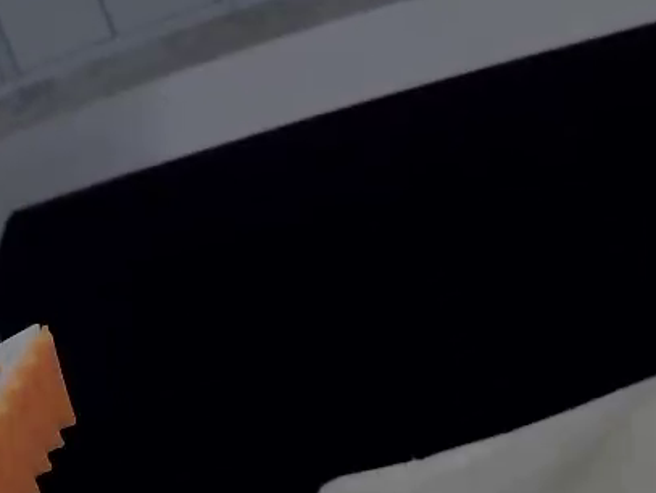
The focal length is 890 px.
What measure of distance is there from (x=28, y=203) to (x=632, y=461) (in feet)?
2.11

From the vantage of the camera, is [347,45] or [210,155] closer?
[210,155]

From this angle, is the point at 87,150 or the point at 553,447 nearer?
the point at 553,447

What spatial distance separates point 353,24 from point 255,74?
0.13 m

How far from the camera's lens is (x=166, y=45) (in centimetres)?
343.7

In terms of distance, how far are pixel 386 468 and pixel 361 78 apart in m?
0.49

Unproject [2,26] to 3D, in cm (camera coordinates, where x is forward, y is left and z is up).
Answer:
(343.2, 141.4, 91.3)

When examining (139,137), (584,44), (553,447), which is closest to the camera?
(553,447)

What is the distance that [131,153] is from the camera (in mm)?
849

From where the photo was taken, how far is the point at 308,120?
76.2 cm

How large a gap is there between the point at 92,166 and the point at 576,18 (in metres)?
0.50

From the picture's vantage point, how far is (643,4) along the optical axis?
2.673ft

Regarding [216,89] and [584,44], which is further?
[216,89]

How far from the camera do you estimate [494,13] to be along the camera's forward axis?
0.89 metres

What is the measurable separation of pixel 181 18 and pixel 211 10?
0.13 meters

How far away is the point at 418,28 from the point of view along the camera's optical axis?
2.964ft

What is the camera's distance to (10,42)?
348.1cm

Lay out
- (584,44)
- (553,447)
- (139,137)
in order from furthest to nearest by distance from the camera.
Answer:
1. (139,137)
2. (584,44)
3. (553,447)

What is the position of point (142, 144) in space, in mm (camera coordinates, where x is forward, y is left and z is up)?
(861, 186, 100)

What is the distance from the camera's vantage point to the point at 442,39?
34.05 inches

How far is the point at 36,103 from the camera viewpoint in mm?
3398

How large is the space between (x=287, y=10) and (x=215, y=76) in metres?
2.52

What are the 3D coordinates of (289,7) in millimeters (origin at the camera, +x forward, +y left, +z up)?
(3389, 162, 935)
